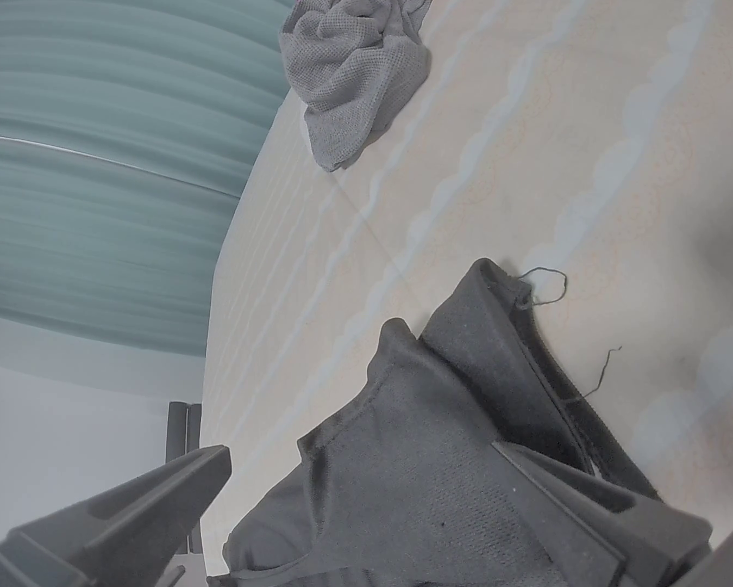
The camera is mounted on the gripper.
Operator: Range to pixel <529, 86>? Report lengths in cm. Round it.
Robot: approximately 12 cm
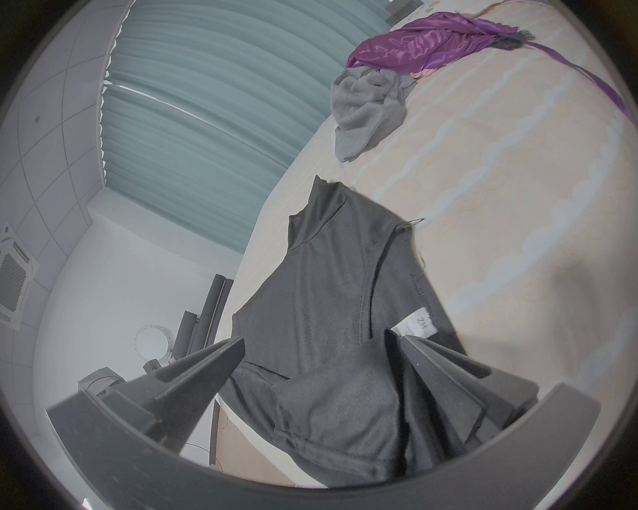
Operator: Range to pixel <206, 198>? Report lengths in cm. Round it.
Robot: approximately 184 cm
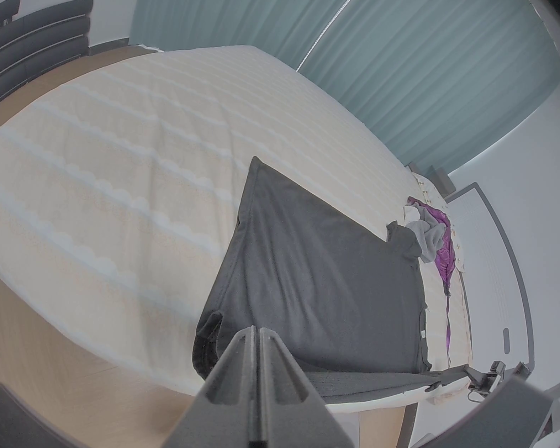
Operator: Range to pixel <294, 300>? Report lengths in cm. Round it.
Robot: approximately 23 cm
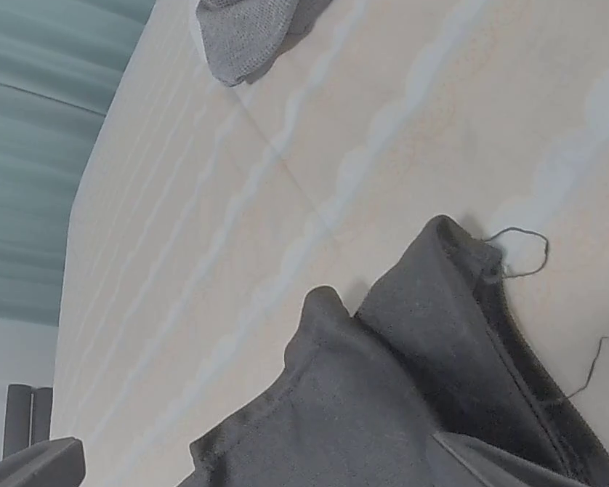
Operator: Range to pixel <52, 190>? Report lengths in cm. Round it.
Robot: approximately 160 cm
